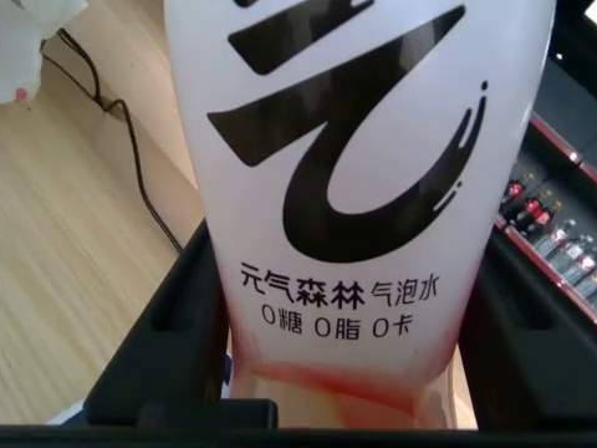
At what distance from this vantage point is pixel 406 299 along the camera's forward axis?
7.5cm

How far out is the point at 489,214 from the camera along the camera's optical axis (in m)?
0.074

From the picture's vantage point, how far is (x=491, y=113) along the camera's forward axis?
2.39 inches

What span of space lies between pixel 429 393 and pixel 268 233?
0.058 m

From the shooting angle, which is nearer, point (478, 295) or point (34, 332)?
point (478, 295)

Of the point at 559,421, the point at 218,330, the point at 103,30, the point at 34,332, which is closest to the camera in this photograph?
the point at 559,421

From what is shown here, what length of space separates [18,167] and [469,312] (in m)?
0.322

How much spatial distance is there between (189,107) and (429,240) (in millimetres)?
46

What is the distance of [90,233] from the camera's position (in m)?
0.301

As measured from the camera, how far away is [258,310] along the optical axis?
81 millimetres

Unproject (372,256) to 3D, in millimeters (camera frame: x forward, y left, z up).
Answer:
(69, -13, -6)

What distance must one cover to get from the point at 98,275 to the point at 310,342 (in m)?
0.239

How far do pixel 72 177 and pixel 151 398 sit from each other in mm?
318

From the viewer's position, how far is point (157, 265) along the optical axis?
1.090 feet

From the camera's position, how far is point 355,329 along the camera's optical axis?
0.078 meters

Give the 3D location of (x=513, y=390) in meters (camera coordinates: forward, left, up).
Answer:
(0.072, -0.039, -0.030)

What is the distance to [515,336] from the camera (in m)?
0.075

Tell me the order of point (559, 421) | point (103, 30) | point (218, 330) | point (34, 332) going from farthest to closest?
point (103, 30) → point (34, 332) → point (218, 330) → point (559, 421)

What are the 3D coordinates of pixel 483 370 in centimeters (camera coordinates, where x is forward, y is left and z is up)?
(8.4, -3.9, -3.1)

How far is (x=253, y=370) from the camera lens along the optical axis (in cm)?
9.2

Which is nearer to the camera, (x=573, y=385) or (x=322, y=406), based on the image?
(x=573, y=385)

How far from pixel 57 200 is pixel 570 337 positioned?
32.2 cm
